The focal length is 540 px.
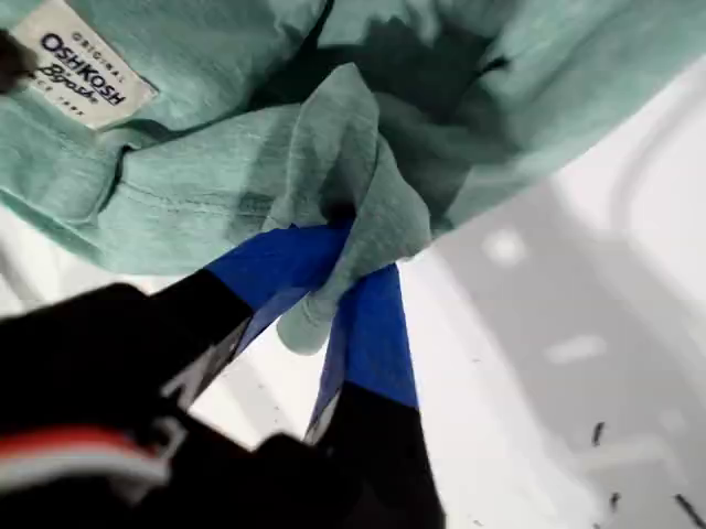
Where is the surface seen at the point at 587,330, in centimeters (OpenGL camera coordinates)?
(7.9, -2.2, -18.0)

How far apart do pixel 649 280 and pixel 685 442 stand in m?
0.061

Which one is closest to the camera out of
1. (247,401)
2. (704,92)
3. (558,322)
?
(704,92)

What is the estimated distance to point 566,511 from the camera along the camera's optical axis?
0.220 metres

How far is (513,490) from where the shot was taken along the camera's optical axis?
0.752 ft

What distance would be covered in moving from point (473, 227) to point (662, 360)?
0.072 m

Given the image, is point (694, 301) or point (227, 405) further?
point (227, 405)

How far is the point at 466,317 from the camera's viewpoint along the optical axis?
0.202m

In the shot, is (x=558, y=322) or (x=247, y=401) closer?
(x=558, y=322)

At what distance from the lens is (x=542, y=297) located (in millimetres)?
183

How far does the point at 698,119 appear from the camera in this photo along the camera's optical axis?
0.137m

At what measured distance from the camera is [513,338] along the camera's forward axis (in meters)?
0.196

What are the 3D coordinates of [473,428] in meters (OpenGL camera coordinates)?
(0.051, -0.068, -0.225)

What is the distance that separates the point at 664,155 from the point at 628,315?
0.170 feet

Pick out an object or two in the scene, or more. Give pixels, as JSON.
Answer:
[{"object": "t-shirt", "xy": [220, 144]}]

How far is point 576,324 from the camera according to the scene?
18.1 centimetres

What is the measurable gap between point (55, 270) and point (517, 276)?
283mm

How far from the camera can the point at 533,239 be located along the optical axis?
175 mm
